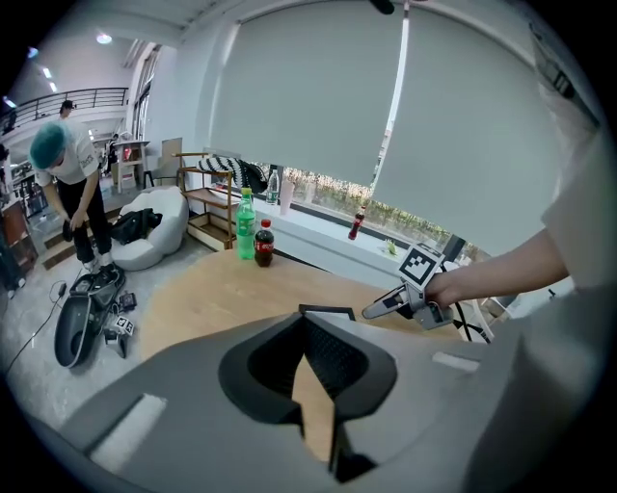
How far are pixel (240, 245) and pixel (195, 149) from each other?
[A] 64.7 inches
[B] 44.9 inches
[A] 64.7 inches
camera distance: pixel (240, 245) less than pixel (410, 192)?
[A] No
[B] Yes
[B] Yes
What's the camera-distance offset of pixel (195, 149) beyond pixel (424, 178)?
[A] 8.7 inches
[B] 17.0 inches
[B] 17.0 inches
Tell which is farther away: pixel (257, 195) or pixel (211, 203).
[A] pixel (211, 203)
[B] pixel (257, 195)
[B] pixel (257, 195)
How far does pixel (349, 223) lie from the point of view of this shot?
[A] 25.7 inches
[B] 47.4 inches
[B] 47.4 inches
